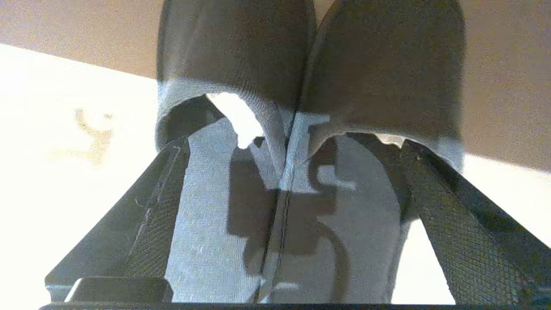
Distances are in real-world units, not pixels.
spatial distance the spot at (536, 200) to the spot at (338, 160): 0.14 meters.
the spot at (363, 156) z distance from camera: 0.18 meters.
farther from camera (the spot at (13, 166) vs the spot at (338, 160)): The spot at (13, 166).
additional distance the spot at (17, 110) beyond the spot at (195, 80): 0.04 meters.
